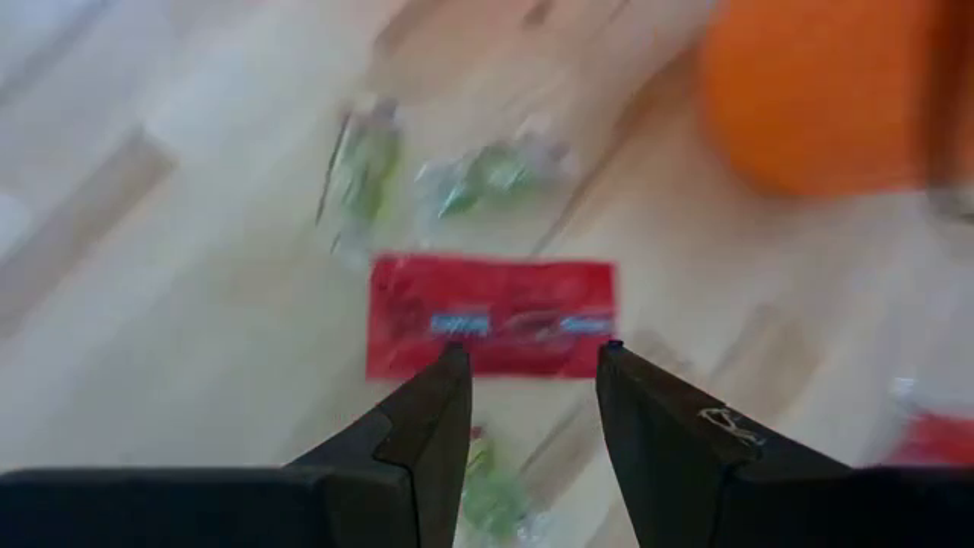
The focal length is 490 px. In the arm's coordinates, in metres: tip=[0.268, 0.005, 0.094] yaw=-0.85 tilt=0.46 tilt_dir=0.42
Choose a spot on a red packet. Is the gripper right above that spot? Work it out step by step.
Red packet: at (490, 317)
Going straight down, the gripper lands at: (478, 344)
Error right in the picture ≈ 0.005 m
Error up in the picture ≈ 0.012 m
Picture right, in the arm's axes = (cos(yaw), sin(yaw)) = (cos(-0.85), sin(-0.85)) = (0.660, -0.751)
Picture up, in the arm's axes = (-sin(yaw), cos(yaw)) = (0.751, 0.660)
Move = error right × picture right + error up × picture up = 0.005 × (0.660, -0.751) + 0.012 × (0.751, 0.660) = (0.012, 0.004) m
Target = tip + move = (0.268, 0.005) + (0.012, 0.004) = (0.280, 0.009) m
Length of the move = √(0.012² + 0.004²) = 0.013 m
Lined up (within 0.02 m)? 0.013 < 0.02, so yes
